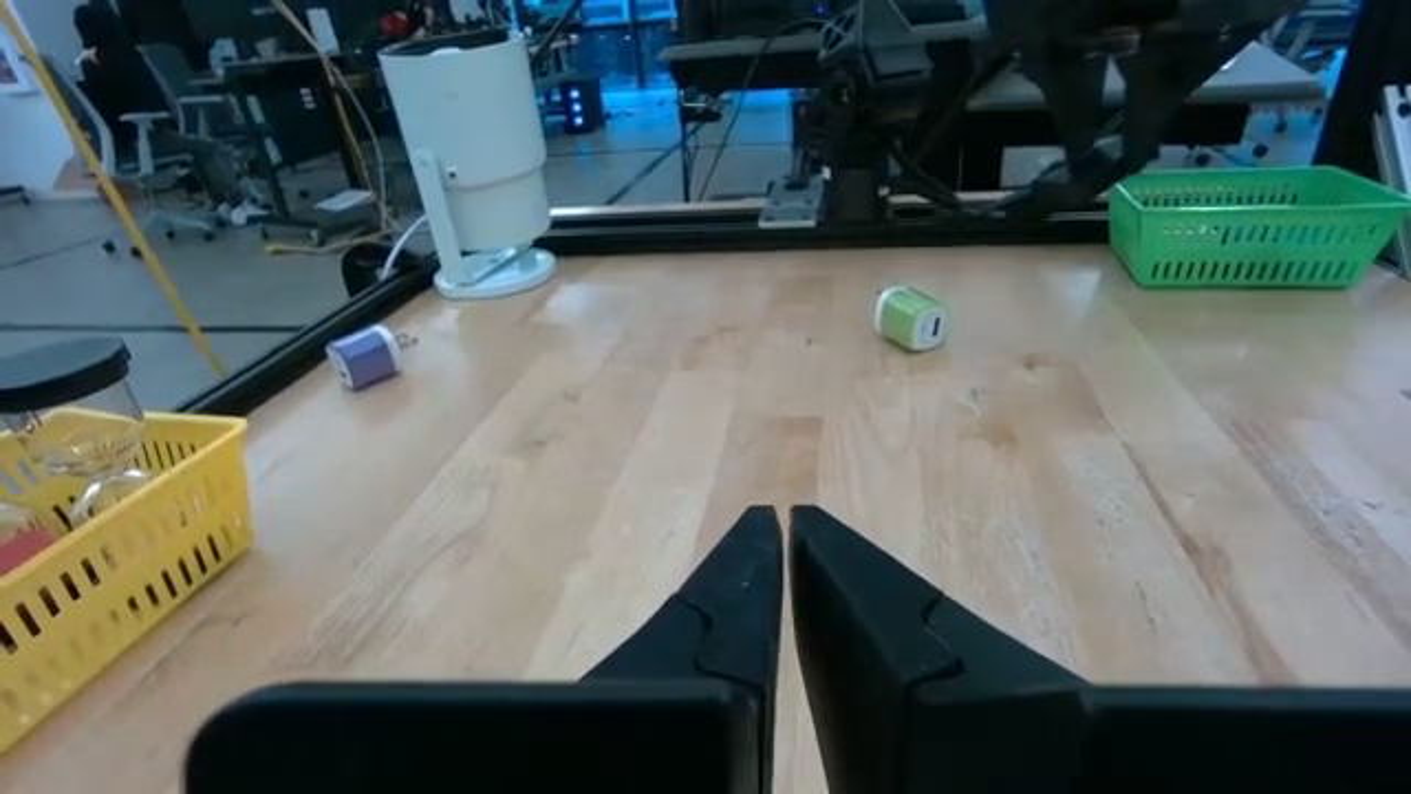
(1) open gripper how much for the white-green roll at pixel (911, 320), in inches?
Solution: 1.7 in.
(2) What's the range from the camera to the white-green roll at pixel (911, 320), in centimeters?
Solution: 42.1 cm.
